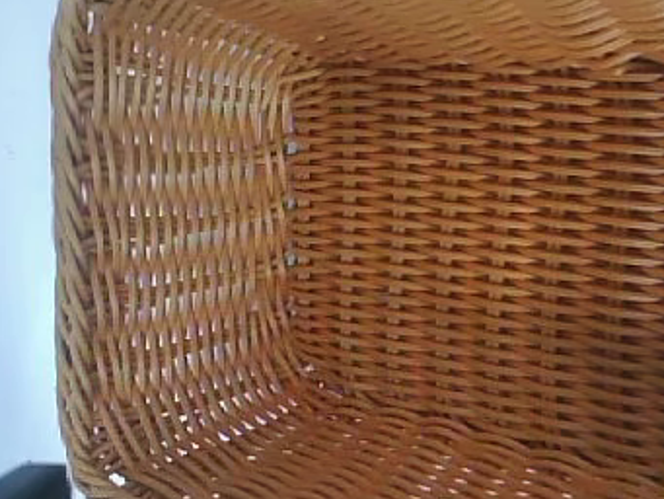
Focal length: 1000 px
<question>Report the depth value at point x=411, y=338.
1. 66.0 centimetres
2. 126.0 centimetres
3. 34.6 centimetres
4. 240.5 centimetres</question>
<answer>3. 34.6 centimetres</answer>
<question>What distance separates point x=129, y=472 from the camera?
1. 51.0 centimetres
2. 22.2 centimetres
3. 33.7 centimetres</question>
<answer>3. 33.7 centimetres</answer>
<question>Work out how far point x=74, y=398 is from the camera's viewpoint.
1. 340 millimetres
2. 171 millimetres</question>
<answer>1. 340 millimetres</answer>
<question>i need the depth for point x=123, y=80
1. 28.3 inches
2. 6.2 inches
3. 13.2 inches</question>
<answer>3. 13.2 inches</answer>
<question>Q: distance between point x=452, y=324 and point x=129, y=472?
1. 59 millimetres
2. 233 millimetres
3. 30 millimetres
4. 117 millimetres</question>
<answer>4. 117 millimetres</answer>
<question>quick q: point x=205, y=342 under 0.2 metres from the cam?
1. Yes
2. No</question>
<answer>2. No</answer>
